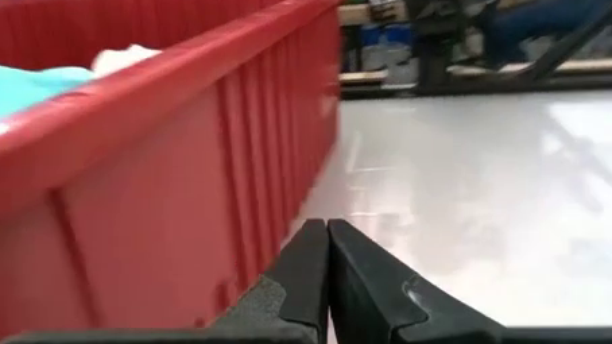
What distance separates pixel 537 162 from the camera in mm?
501

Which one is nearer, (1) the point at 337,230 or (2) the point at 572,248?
(1) the point at 337,230

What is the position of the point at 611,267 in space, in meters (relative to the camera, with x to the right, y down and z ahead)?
(0.229, 0.072, 0.339)

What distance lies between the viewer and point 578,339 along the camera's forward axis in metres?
0.036

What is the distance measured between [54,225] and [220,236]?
0.129m

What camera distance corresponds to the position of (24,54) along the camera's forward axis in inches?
22.18

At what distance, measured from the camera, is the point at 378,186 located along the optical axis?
19.39 inches

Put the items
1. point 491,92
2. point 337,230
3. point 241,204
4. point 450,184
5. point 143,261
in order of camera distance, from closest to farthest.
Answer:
1. point 337,230
2. point 143,261
3. point 241,204
4. point 450,184
5. point 491,92

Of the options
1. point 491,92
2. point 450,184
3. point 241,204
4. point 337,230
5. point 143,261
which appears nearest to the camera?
point 337,230

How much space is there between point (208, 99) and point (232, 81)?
0.102 feet

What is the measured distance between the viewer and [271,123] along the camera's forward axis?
321 mm

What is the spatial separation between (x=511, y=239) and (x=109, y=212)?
34.1 cm

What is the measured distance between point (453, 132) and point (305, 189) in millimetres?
255

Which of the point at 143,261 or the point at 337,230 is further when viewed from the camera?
the point at 143,261

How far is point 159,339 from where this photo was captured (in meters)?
0.035

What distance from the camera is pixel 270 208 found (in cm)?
34.7

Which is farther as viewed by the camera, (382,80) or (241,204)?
(382,80)

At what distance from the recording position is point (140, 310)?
18.4 centimetres

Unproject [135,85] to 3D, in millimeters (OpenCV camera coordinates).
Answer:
(-55, -28, 138)

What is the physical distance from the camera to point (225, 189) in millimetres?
256

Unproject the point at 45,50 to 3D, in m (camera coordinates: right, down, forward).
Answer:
(-0.369, -0.172, 0.592)

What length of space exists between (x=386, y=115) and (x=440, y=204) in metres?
0.273

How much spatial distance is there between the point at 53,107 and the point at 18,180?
2.3cm
